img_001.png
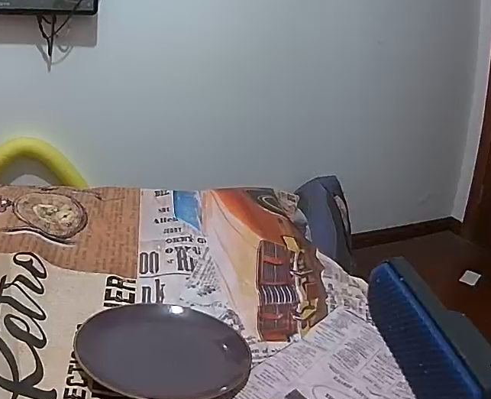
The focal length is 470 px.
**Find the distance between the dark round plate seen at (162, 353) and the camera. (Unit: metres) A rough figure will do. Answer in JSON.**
{"answer_m": 0.5}

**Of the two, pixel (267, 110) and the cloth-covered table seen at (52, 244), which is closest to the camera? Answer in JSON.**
{"answer": "cloth-covered table seen at (52, 244)"}

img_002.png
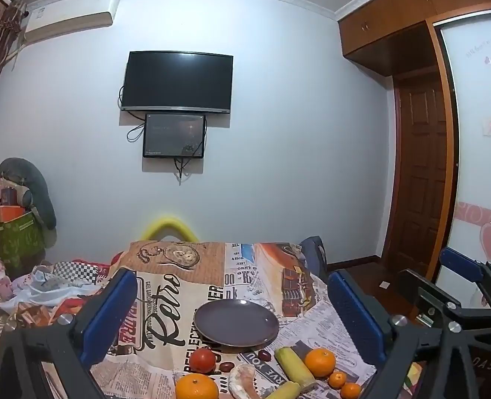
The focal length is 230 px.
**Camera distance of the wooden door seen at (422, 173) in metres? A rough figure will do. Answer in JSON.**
{"answer_m": 1.6}

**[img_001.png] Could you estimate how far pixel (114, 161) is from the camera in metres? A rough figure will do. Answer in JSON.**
{"answer_m": 1.6}

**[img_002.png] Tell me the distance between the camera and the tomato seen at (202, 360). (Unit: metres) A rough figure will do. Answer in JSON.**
{"answer_m": 0.3}

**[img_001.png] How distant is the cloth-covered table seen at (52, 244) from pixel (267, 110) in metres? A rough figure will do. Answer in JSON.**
{"answer_m": 1.2}

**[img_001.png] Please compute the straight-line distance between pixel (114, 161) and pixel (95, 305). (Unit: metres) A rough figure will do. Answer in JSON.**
{"answer_m": 1.0}

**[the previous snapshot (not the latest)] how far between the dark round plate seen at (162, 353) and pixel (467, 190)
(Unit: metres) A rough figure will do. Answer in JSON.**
{"answer_m": 2.2}

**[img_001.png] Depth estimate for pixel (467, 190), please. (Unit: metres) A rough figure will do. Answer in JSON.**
{"answer_m": 2.3}

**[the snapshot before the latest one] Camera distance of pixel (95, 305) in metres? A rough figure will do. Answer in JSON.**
{"answer_m": 0.6}

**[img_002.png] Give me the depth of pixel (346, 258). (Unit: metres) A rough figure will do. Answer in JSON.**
{"answer_m": 2.1}

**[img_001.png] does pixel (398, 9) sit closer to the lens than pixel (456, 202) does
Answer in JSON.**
{"answer": true}

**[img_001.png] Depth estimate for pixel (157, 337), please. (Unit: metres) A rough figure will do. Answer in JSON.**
{"answer_m": 0.5}

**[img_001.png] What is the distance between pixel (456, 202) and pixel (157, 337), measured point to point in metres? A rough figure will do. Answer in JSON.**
{"answer_m": 2.3}

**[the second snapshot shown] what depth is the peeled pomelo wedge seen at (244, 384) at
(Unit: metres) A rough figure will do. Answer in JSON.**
{"answer_m": 0.3}

